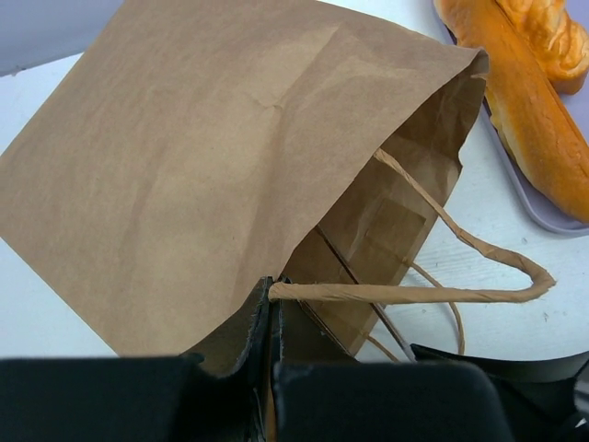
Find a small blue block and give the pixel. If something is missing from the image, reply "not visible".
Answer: not visible
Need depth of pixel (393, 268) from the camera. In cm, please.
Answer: around 29.8 cm
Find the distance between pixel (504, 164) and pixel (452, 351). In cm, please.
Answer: around 17.7 cm
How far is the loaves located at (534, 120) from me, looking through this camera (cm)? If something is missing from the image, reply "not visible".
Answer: around 28.6 cm
